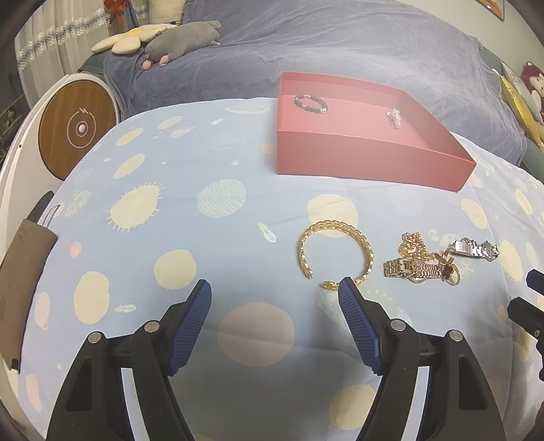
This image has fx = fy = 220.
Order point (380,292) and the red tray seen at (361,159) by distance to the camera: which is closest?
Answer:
point (380,292)
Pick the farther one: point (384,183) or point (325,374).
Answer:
point (384,183)
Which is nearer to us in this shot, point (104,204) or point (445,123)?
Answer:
point (104,204)
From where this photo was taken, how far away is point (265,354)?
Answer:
11.6cm
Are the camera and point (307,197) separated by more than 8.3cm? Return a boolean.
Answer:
true
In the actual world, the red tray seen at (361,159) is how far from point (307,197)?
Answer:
6.5cm
